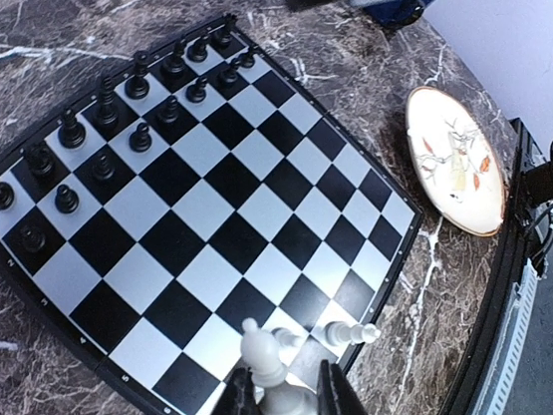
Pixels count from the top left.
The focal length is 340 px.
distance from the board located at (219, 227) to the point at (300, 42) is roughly 24 centimeters
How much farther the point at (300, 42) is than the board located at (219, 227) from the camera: 12 centimeters.
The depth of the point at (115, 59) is 25 centimeters.
